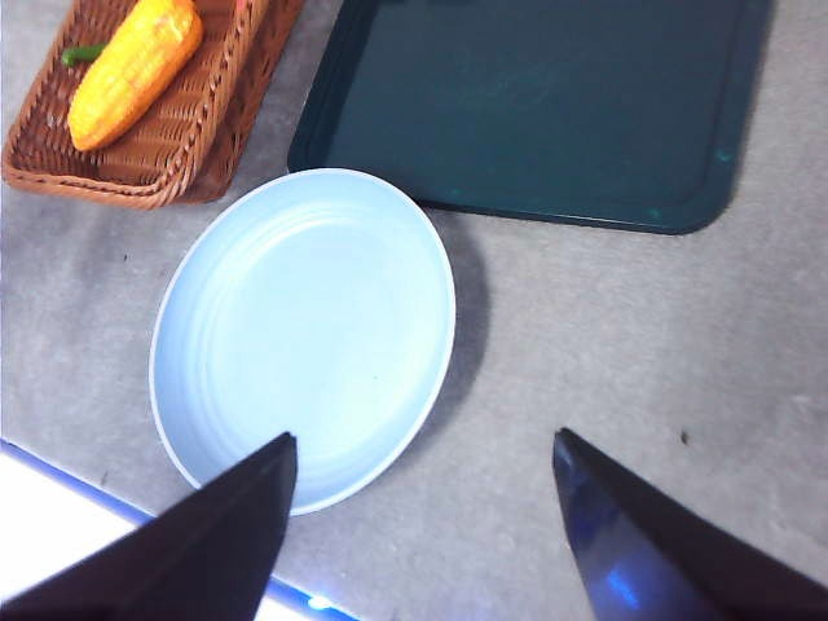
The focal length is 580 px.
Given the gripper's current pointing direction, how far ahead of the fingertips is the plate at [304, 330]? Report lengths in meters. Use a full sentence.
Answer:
To be level with the plate at [304, 330], the gripper must still advance 0.218 meters.
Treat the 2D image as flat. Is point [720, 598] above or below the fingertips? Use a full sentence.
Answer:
Point [720, 598] appears below the fingertips in the 2D image.
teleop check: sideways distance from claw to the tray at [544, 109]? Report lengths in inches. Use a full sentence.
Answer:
The left-right offset of the tray at [544, 109] with respect to the end effector is 2.6 inches right.
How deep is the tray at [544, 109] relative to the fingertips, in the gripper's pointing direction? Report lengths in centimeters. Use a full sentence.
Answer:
Along where the gripper points, the separation between its tips and the tray at [544, 109] is 24.4 centimeters.
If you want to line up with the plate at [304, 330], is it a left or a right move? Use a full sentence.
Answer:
To grasp the plate at [304, 330], the jaws have to slide left.
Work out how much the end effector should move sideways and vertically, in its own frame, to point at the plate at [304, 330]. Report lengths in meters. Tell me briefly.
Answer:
Move 0.072 meters left and 0.067 meters down.
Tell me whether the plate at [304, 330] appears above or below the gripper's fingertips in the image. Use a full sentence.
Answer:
In the image, the plate at [304, 330] is above the gripper's fingertips.
